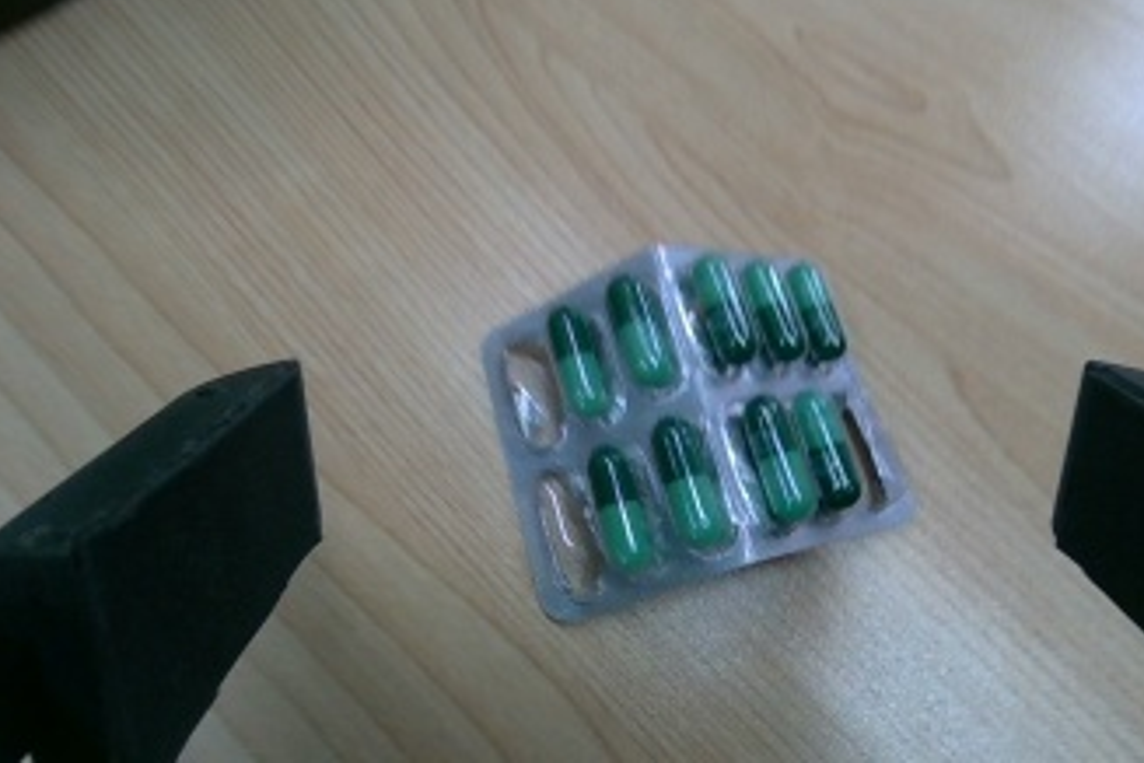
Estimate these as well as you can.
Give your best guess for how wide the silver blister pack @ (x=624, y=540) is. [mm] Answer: Roughly 69 millimetres.
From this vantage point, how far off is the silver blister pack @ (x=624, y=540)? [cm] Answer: 12 centimetres.
